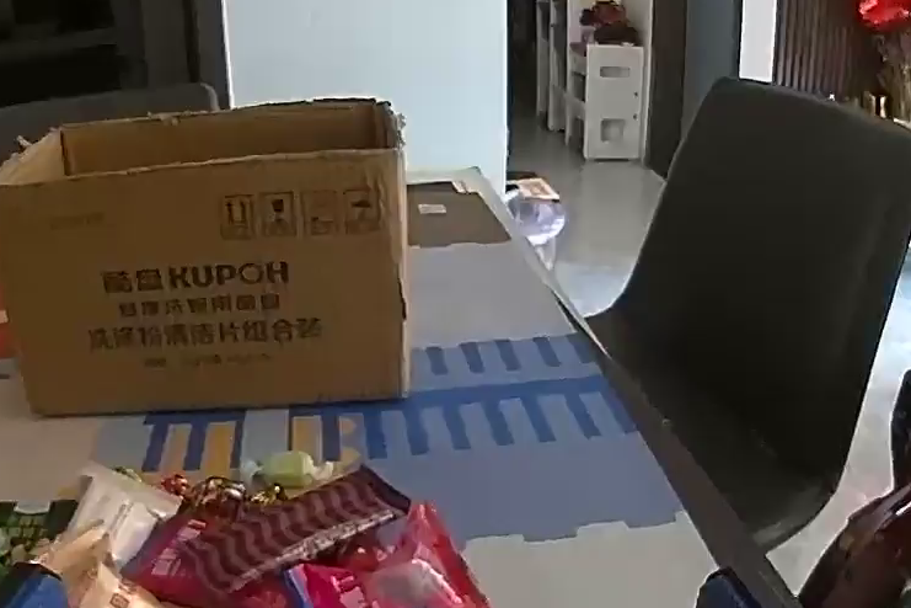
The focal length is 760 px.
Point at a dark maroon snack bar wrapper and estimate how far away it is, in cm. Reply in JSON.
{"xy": [260, 542], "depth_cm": 30.7}
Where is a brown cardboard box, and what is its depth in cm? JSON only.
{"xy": [198, 259], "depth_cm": 39.2}
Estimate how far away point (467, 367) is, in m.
0.480
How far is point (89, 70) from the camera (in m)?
2.563
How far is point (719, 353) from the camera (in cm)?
82.7
